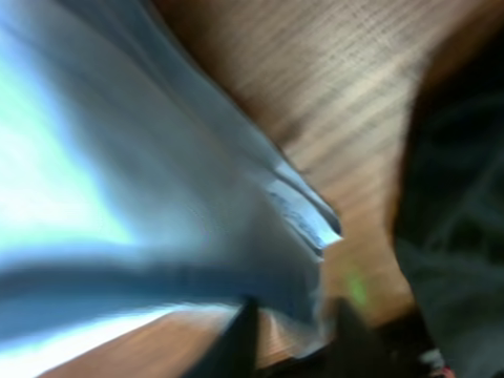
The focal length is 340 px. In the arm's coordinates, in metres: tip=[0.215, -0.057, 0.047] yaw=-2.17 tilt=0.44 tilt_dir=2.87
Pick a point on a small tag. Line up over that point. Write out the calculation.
Small tag: pixel (297, 210)
Where the gripper would land: (276, 176)
Error right in the picture ≈ 0.008 m
Error up in the picture ≈ -0.021 m
Picture right, in the arm's axes = (cos(yaw), sin(yaw)) = (cos(-2.17), sin(-2.17)) = (-0.564, -0.826)
Picture up, in the arm's axes = (-sin(yaw), cos(yaw)) = (0.826, -0.564)
Move = error right × picture right + error up × picture up = 0.008 × (-0.564, -0.826) + (-0.021) × (0.826, -0.564) = (-0.022, 0.005) m
Goal = tip + move = (0.215, -0.057) + (-0.022, 0.005) = (0.193, -0.052) m
Length of the move = √((-0.022)² + 0.005²) = 0.023 m
Lined up before the move (within 0.02 m)? 0.023 ≥ 0.02, so no
